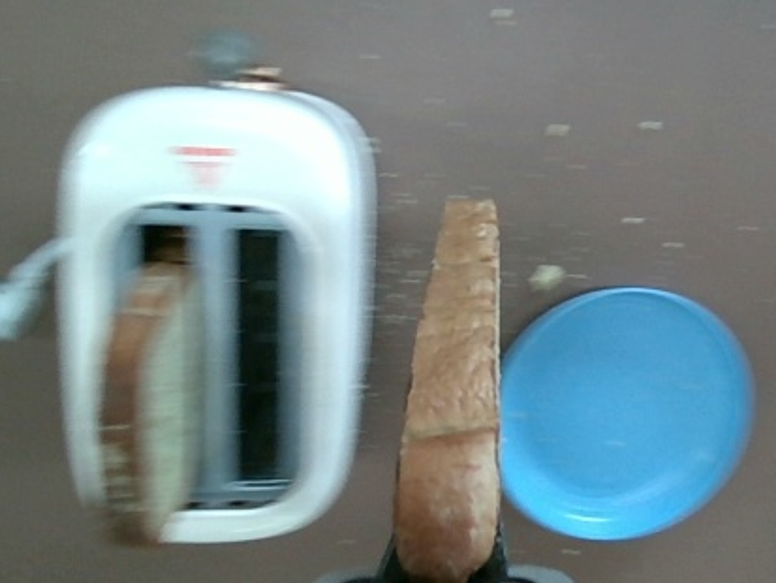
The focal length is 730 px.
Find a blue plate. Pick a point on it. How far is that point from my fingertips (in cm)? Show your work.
Where the fingertips would meet: at (450, 537), depth ≈ 16.4 cm
Blue plate: at (626, 384), depth ≈ 55.0 cm
Forward = object depth - fingertip depth = 55.0 - 16.4 = 38.6 cm
Right of the fingertips ≈ 10.9 cm
Down from the fingertips ≈ 3.0 cm
Straight-line distance = √(forward² + right² + down²) = √(38.6² + 10.9² + 3.0²) = 40.2 cm
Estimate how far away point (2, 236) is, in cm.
45.9
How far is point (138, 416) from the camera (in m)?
0.27
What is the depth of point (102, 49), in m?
0.45
